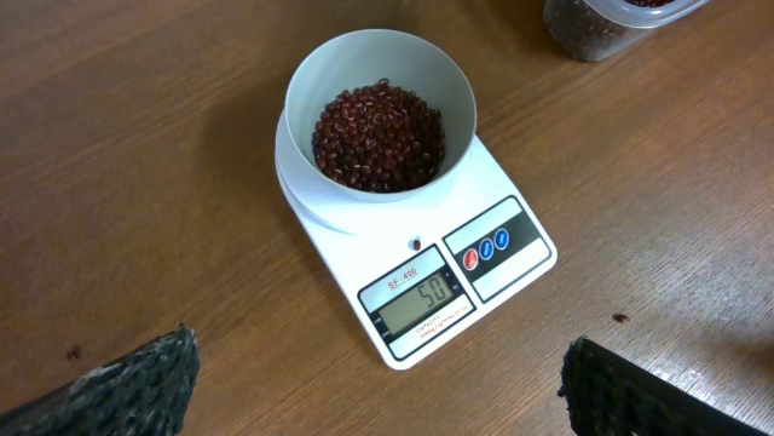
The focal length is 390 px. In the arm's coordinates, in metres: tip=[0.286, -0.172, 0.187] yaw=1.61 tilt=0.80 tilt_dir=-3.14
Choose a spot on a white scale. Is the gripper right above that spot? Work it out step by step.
White scale: pixel (420, 292)
Where the gripper would land: (376, 358)
Error right in the image ≈ 0.030 m
Error up in the image ≈ 0.045 m
Image right, in the arm's axes = (cos(yaw), sin(yaw)) = (cos(1.61), sin(1.61)) = (-0.039, 0.999)
Image up, in the arm's axes = (-sin(yaw), cos(yaw)) = (-0.999, -0.039)
Move = error right · image right + error up · image up = 0.030 · (-0.039, 0.999) + 0.045 · (-0.999, -0.039) = (-0.046, 0.028) m
Goal = tip + move = (0.286, -0.172) + (-0.046, 0.028) = (0.240, -0.144) m
Length of the move = √((-0.046)² + 0.028²) = 0.054 m
Lined up (within 0.02 m)? 0.054 ≥ 0.02, so no
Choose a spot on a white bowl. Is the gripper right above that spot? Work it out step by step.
White bowl: pixel (364, 56)
Where the gripper would land: (376, 358)
Error right in the image ≈ -0.012 m
Error up in the image ≈ 0.200 m
Image right, in the arm's axes = (cos(yaw), sin(yaw)) = (cos(1.61), sin(1.61)) = (-0.039, 0.999)
Image up, in the arm's axes = (-sin(yaw), cos(yaw)) = (-0.999, -0.039)
Move = error right · image right + error up · image up = -0.012 · (-0.039, 0.999) + 0.200 · (-0.999, -0.039) = (-0.199, -0.020) m
Goal = tip + move = (0.286, -0.172) + (-0.199, -0.020) = (0.087, -0.192) m
Length of the move = √((-0.199)² + (-0.020)²) = 0.200 m
Lined up (within 0.02 m)? 0.200 ≥ 0.02, so no
